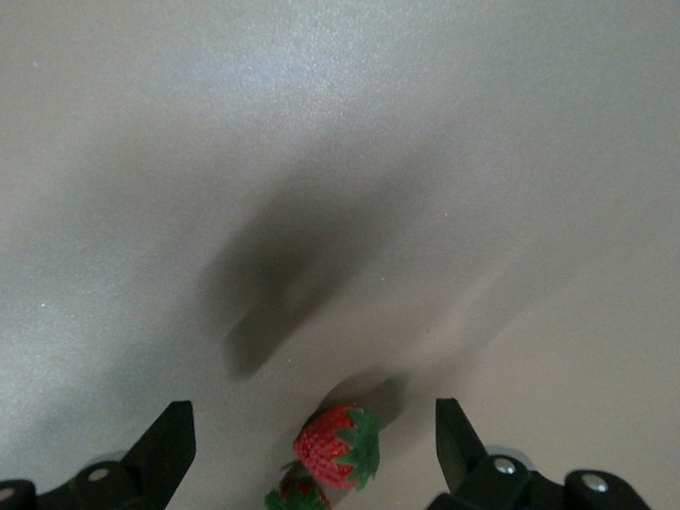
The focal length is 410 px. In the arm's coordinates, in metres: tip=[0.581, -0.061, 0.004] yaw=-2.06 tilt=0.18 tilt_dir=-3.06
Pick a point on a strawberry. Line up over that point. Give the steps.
Strawberry: at (336, 445)
Where the gripper would land: (314, 392)
Error right in the image ≈ 0.008 m
Error up in the image ≈ -0.013 m
Image right, in the arm's axes = (cos(yaw), sin(yaw)) = (cos(-2.06), sin(-2.06)) = (-0.470, -0.883)
Image up, in the arm's axes = (-sin(yaw), cos(yaw)) = (0.883, -0.470)
Move = error right × image right + error up × image up = 0.008 × (-0.470, -0.883) + (-0.013) × (0.883, -0.470) = (-0.015, -0.001) m
New position = tip + move = (0.581, -0.061) + (-0.015, -0.001) = (0.566, -0.062) m
Length of the move = √((-0.015)² + (-0.001)²) = 0.015 m
Lined up already (within 0.02 m)? 0.015 < 0.02, so yes
